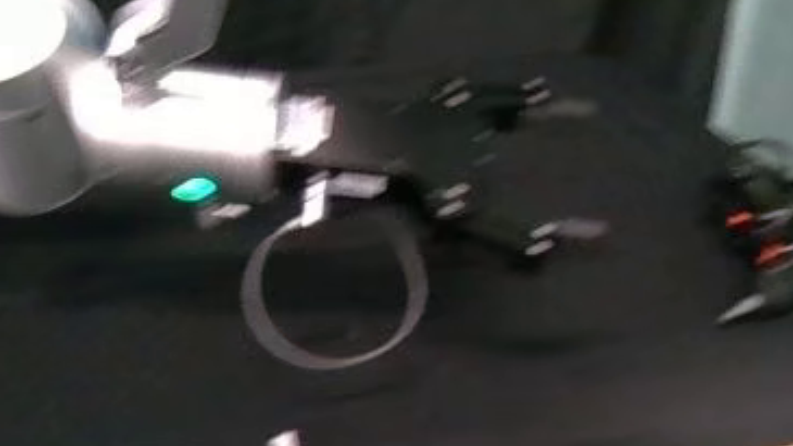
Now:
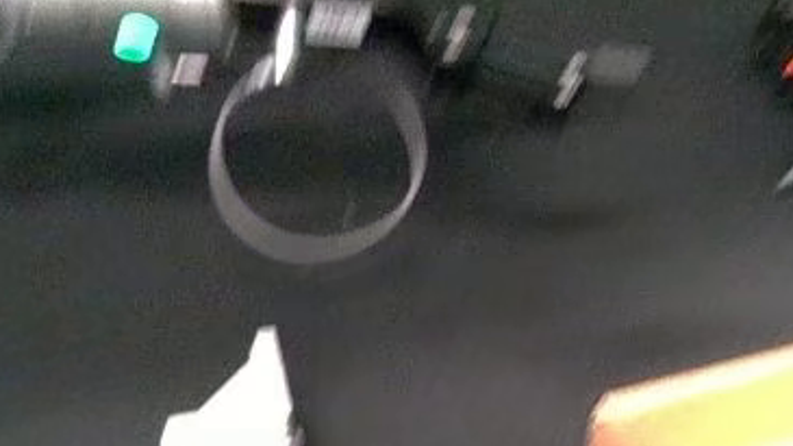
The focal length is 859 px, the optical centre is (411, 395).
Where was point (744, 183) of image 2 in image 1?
[691, 319]
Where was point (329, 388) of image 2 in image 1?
out of view
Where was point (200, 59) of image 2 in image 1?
[243, 208]
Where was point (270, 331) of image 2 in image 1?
[290, 435]
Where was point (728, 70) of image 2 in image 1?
[684, 220]
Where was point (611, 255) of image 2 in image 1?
[576, 376]
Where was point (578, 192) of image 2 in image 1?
[551, 321]
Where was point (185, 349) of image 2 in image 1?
[215, 439]
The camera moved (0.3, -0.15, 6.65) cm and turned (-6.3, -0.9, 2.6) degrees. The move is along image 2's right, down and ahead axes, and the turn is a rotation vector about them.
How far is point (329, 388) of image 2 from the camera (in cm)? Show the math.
Same point in image 1: out of view, so can't triangulate
Depth by eye ≈ 32.9 cm
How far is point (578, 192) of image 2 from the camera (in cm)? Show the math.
Same point in image 1: (551, 321)
Lens distortion: small
Without the rotation = (551, 321) rotated by (6.3, 0.9, -2.6) degrees = (562, 217)
Shift in y = 217 - 192 = 25 px
Pixels from centre = 217 - 395 = -178 px
Depth = (focal length × move down - pixels from centre × move ahead) / shift = (859 × (-0.15) - (-178) × 6.65) / 25 = (-128.85 - (-1183.7)) / 25 = 1054.85 / 25 = 42.2 cm
